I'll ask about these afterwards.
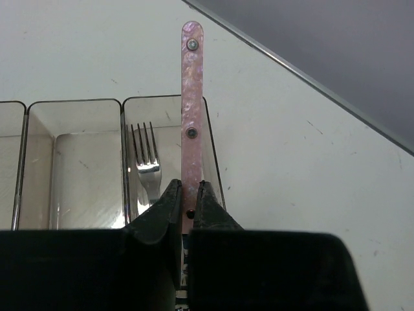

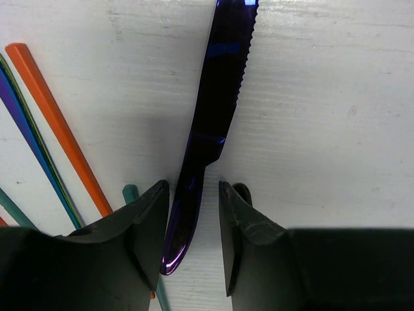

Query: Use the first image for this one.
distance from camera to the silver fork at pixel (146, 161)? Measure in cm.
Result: 26.6 centimeters
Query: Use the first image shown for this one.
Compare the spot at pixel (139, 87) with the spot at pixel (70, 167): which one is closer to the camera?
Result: the spot at pixel (70, 167)
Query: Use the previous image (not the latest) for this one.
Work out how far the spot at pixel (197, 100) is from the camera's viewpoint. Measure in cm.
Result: 13.5 centimeters
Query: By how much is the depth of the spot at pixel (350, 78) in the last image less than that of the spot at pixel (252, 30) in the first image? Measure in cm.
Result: 26.9 centimeters
